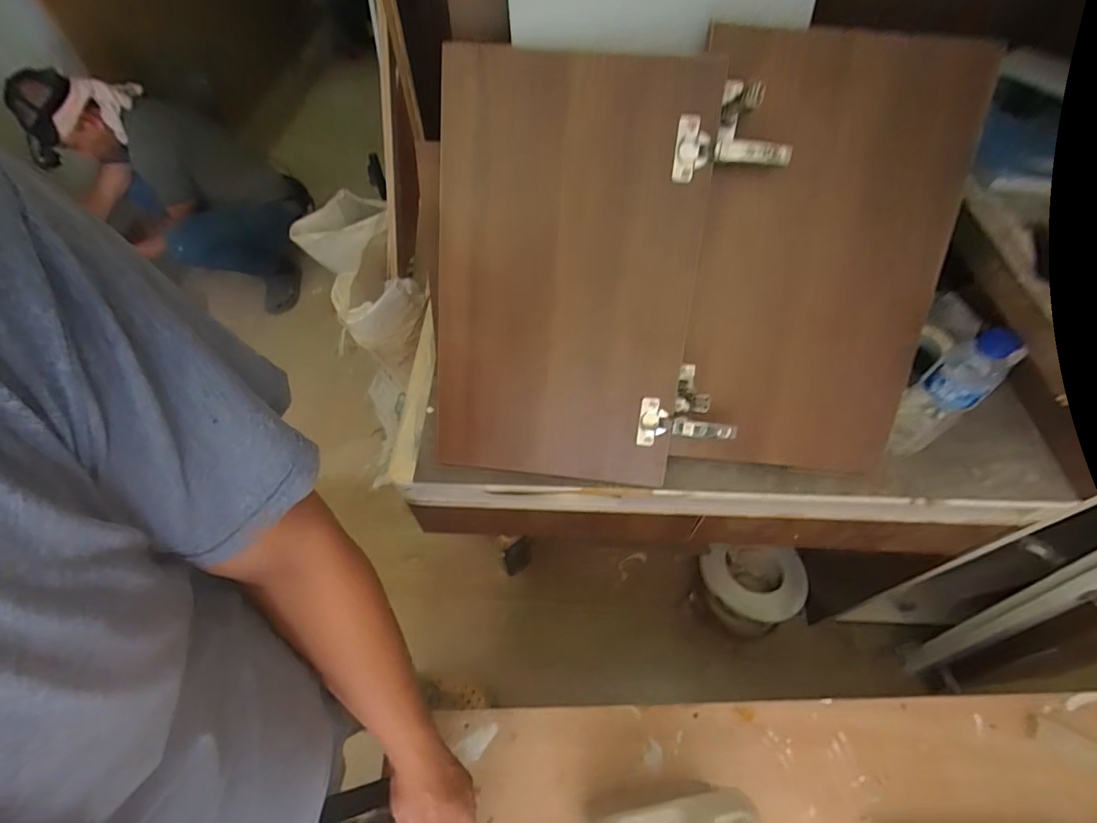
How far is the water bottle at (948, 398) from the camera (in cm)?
60.7
